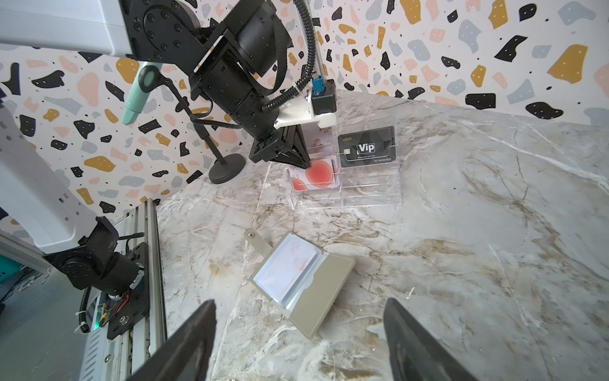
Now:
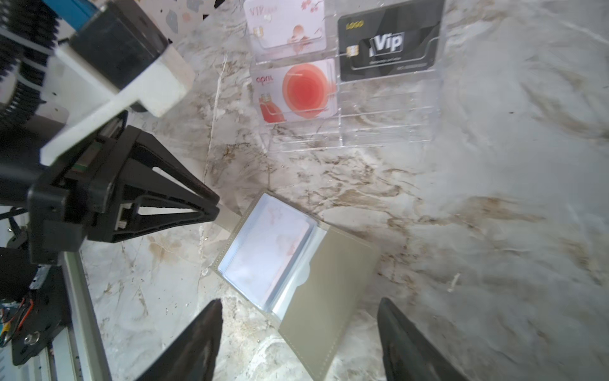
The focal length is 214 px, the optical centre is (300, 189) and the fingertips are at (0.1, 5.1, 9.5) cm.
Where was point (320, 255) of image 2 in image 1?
[321, 269]
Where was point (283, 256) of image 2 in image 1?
[297, 271]
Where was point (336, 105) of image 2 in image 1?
[338, 180]
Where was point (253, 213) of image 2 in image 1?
[280, 245]
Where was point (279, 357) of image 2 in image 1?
[287, 340]
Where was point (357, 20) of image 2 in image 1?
[348, 137]
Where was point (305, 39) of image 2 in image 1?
[321, 145]
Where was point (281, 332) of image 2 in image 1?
[291, 319]
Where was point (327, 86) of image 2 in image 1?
[332, 170]
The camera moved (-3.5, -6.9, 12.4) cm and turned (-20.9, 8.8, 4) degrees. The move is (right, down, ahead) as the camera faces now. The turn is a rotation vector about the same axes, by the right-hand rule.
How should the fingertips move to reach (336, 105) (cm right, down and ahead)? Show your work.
Same point in image 1: (338, 180)
Lens distortion: small
Corrected for the turn = (338, 180) rotated by (20.9, -8.8, -4) degrees = (303, 96)
Shift in x = 303 - 336 = -33 px
Pixels from centre = 303 - 300 = 3 px
Depth = (focal length * move right - pixels from centre * move ahead) / shift = (214 * (-3.5) - 3 * 12.4) / (-33) = (-749 - 37.2) / (-33) = -786.2 / (-33) = 23.8 cm
Right of the camera: about 4.1 cm
Down from the camera: about -8.7 cm
From the fingertips = (right, down, depth) - fingertips = (4.1, -8.7, 23.8) - (0.1, 5.1, 9.5) = (4.0, -13.8, 14.3) cm
Is that point where the fingertips would close? no
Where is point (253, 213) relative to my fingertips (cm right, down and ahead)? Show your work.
Same point in image 1: (280, 245)
Lens distortion: small, but non-square pixels can throw off triangulation
Depth by eye: about 24.9 cm
Right of the camera = (x - centre x) * depth / focal length = (253 - 300) * 24.9 / 214 = -5.5 cm
Down from the camera = (y - centre y) * depth / focal length = (213 - 189) * 24.9 / 214 = 2.8 cm
From the fingertips = (right, down, depth) - fingertips = (-5.5, 2.8, 24.9) - (0.1, 5.1, 9.5) = (-5.6, -2.3, 15.4) cm
Is that point where the fingertips would close? no
